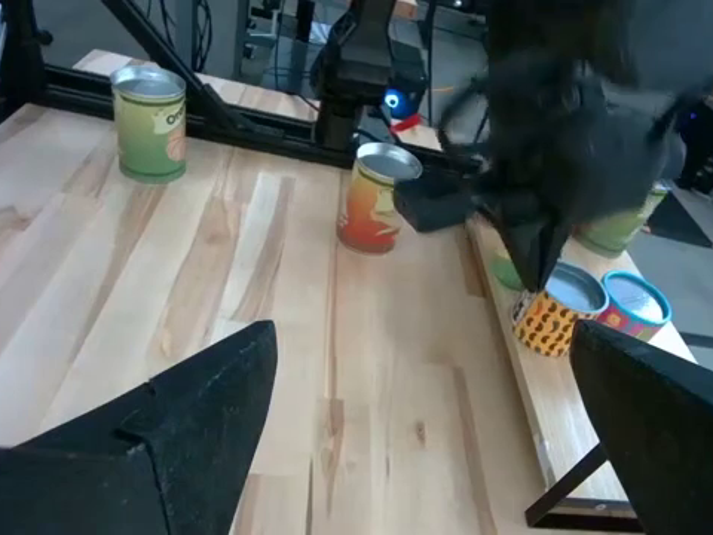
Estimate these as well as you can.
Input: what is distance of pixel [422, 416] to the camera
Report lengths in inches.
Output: The range from the camera to pixel [422, 416] is 15.3 in.
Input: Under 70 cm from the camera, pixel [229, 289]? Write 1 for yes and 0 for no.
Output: 1
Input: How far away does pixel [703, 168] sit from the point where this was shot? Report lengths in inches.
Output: The range from the camera to pixel [703, 168] is 118.4 in.
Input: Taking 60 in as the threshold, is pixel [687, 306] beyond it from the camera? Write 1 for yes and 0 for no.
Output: 1
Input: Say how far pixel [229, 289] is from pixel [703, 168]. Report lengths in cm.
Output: Straight-line distance, pixel [229, 289] to pixel [703, 168]: 357.4 cm.
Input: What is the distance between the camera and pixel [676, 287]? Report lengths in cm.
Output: Pixel [676, 287] sits 211.0 cm from the camera.
